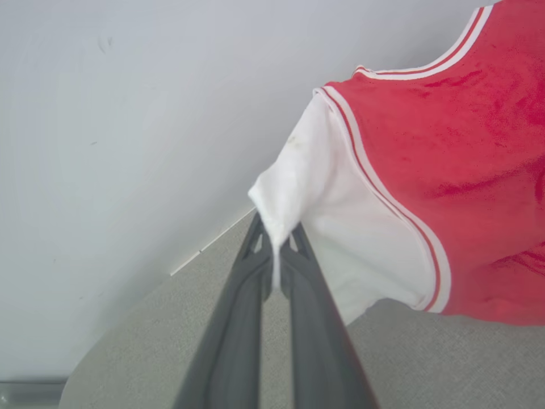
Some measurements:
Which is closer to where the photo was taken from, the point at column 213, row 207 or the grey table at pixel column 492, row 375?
grey table at pixel column 492, row 375
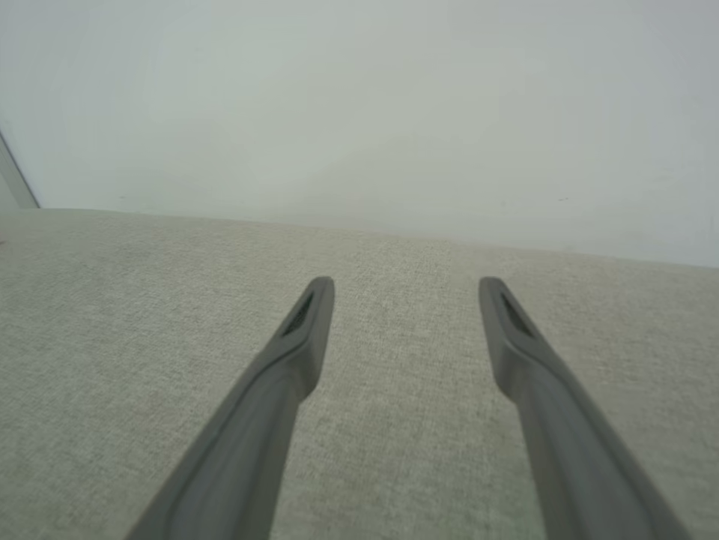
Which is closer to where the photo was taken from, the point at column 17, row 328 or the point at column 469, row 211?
point at column 17, row 328
